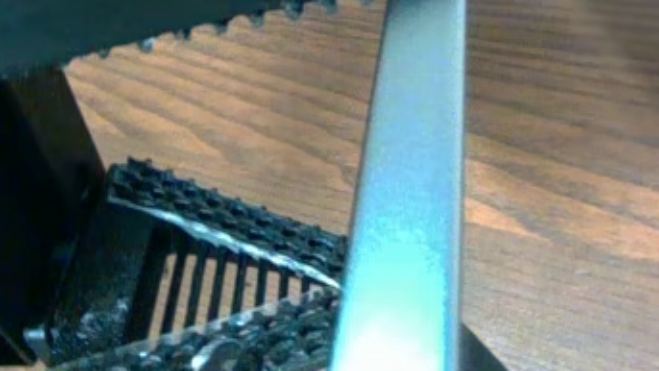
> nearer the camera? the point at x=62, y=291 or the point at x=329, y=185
The point at x=62, y=291.
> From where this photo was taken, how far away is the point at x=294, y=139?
34.5 centimeters.
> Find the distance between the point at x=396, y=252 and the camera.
7.4 centimeters.
